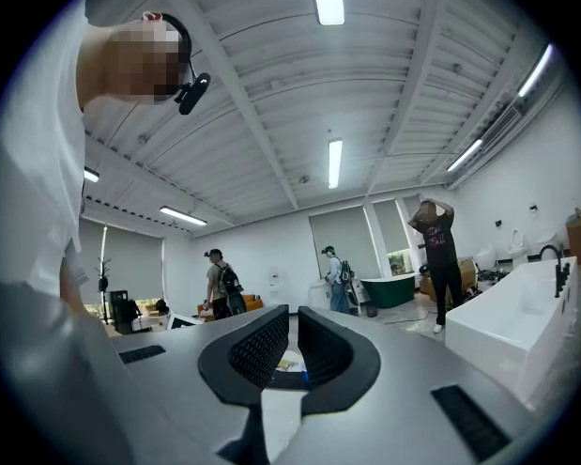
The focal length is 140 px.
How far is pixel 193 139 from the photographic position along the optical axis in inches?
55.90

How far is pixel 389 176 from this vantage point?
2845 millimetres

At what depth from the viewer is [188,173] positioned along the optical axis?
193.3cm

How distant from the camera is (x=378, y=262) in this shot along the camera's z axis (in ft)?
10.174

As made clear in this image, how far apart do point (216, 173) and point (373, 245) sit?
3708mm

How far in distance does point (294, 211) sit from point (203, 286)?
3511 mm

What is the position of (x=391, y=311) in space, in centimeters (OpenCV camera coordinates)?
(185.1, 144.0, 204.7)

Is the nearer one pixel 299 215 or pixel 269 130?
pixel 269 130

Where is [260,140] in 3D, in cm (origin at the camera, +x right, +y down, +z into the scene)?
(-36.5, -110.8, 153.2)

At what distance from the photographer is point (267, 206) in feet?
11.670

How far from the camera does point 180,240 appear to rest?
3.835m

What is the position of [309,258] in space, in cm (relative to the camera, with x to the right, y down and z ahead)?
(46.1, 64.8, 342.8)

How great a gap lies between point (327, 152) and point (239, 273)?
137.51 inches

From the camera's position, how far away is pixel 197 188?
2.347 meters

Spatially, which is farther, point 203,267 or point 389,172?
point 203,267

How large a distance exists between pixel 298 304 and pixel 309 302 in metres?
0.285

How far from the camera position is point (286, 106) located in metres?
1.303

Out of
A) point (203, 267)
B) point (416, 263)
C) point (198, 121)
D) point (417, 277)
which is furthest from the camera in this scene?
point (203, 267)

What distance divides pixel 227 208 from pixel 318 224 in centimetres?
232.0

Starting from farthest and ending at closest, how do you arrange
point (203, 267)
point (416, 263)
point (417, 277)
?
point (203, 267), point (416, 263), point (417, 277)

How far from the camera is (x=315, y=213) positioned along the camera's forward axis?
3.641 metres

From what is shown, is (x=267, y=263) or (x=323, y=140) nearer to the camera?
(x=323, y=140)

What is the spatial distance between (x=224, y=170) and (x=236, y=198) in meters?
0.912
